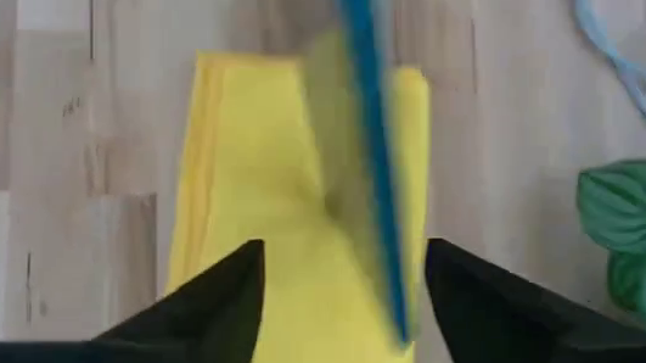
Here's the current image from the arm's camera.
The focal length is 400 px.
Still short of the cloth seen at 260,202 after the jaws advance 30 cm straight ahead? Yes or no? no
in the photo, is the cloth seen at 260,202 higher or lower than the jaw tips higher
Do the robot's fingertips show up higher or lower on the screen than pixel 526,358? higher
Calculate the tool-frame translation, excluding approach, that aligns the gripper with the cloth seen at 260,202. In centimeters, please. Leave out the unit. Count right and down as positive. (-4.3, 3.5)
